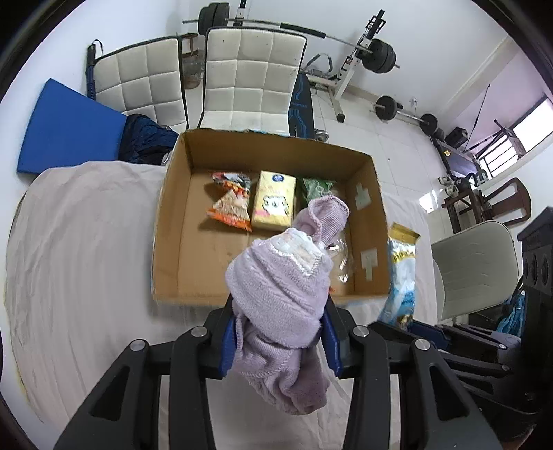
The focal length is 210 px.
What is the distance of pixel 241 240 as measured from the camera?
35.5cm

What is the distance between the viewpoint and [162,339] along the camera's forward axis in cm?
28.1

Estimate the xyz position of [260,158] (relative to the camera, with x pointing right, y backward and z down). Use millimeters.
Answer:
(-29, -360, -137)

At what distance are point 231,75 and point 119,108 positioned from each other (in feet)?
1.631

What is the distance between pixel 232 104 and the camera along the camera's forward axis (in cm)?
83.9

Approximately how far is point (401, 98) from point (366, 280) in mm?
2697

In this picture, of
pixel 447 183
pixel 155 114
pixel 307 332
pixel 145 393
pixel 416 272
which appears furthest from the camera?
pixel 447 183

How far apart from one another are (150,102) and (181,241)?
70.2cm

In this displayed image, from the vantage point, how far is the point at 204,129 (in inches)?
11.28

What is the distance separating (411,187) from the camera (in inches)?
65.78

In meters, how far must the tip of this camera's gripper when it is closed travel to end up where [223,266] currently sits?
0.225

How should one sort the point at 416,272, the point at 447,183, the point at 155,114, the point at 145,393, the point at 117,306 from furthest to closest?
the point at 447,183
the point at 155,114
the point at 416,272
the point at 117,306
the point at 145,393

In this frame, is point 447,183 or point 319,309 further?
point 447,183

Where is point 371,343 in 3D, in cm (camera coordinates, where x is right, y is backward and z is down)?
(3.6, -6.7, 4.1)

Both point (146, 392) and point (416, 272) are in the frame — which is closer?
point (146, 392)

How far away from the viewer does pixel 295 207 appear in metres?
0.375

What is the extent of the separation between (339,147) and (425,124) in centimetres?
292.5

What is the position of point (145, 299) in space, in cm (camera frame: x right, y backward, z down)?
(-22.1, -29.4, 10.8)

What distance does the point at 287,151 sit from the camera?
0.346 meters

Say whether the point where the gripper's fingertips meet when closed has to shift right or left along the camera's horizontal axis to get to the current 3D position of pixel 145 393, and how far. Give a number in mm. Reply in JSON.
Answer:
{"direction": "left", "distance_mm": 44}

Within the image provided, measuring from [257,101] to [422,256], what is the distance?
3.018 ft

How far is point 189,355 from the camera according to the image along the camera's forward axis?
0.062m

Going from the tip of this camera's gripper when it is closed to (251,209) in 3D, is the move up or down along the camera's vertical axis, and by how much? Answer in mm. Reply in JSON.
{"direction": "up", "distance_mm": 80}

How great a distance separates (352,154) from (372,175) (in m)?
0.053

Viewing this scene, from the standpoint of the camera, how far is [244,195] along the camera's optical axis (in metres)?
0.350

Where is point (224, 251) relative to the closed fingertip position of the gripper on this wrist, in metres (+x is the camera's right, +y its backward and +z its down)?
(-0.088, -0.214, -0.008)

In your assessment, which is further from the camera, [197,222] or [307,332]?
[197,222]
